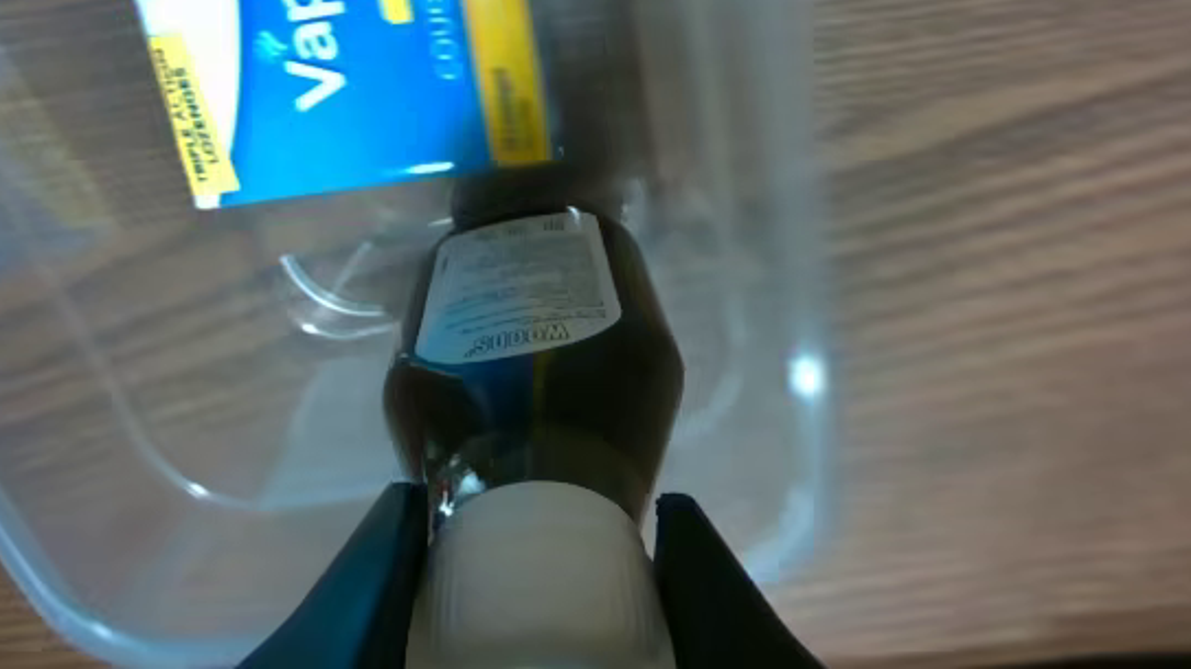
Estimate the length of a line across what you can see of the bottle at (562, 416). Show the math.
Actual size ≈ 4.6 cm
Opposite edges: (387, 416), (674, 416)
Apparent size = 674 - 387 = 287 px
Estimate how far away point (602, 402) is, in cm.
10.3
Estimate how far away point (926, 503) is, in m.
0.223
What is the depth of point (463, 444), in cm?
10.0
